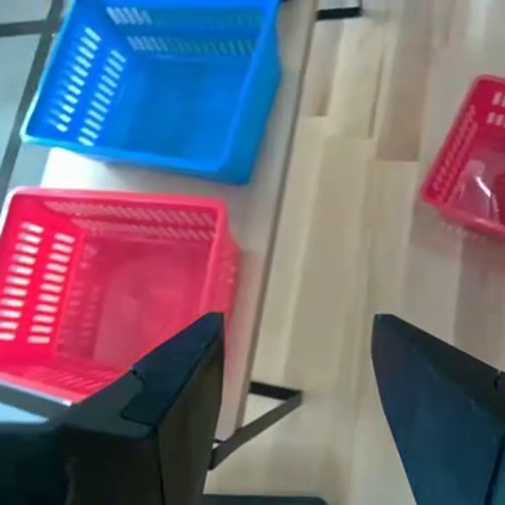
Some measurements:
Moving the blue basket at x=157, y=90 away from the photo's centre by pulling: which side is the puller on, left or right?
Left.
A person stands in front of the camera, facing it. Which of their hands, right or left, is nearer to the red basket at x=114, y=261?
Right.
